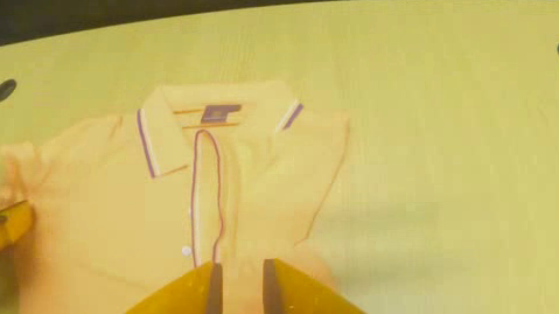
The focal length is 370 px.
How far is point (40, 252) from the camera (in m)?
0.301
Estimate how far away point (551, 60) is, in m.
0.340
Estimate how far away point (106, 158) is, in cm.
37.5
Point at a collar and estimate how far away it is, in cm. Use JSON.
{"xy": [266, 97], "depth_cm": 38.7}
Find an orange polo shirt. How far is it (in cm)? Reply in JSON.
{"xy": [173, 185], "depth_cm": 33.4}
